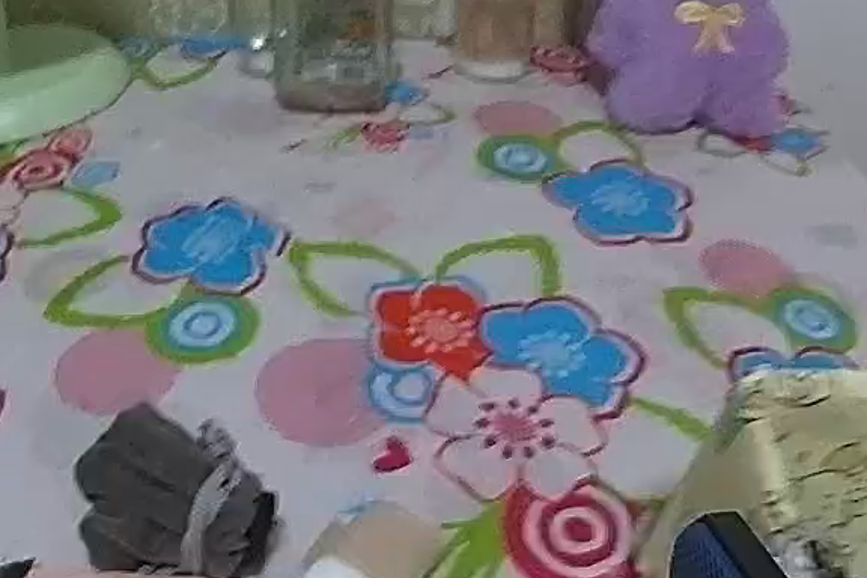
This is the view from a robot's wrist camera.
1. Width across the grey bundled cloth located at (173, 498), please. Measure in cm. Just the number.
6.1
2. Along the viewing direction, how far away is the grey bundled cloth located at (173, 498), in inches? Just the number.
10.7
